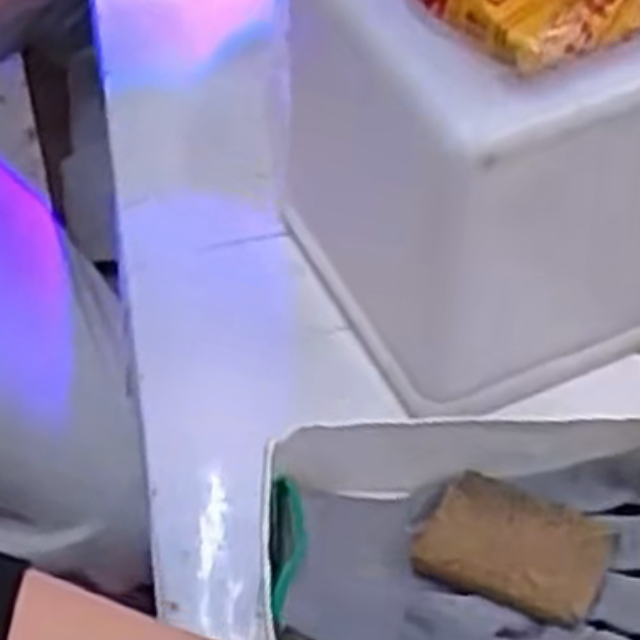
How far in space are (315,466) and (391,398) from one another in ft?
0.25

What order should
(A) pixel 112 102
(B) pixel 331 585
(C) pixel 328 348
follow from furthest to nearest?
(A) pixel 112 102 > (C) pixel 328 348 > (B) pixel 331 585

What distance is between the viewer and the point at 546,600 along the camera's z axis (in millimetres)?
491

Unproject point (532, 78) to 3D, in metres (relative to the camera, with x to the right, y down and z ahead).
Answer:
(0.076, -0.086, 0.477)

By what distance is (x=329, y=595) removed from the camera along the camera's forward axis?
0.50 m

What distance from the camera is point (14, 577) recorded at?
16.38 inches

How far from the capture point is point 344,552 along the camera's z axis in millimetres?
520

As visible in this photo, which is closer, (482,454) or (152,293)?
(482,454)

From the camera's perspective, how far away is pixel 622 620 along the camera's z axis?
1.637 feet

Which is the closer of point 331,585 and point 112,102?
point 331,585

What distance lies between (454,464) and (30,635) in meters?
0.20

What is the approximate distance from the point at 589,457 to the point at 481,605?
81 mm

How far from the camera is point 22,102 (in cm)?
100.2

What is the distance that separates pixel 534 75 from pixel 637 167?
66mm

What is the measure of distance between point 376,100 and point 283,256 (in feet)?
0.41

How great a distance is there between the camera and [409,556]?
1.687ft

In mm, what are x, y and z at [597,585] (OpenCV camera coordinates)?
(106, 102, 496)

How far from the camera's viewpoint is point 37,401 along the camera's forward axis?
758 millimetres

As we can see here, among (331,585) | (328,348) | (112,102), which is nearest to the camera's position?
(331,585)

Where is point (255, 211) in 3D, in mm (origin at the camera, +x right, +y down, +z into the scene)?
(-32, -52, 648)

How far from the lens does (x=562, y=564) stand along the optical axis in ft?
1.64

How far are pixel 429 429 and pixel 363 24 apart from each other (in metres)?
0.16
